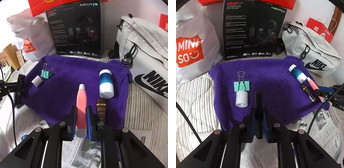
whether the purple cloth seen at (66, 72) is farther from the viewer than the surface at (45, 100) yep
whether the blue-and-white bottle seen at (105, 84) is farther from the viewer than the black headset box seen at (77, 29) nope
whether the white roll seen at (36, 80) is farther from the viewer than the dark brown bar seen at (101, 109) yep
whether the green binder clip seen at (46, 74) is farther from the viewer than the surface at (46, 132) yep
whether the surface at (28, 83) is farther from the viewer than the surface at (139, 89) yep
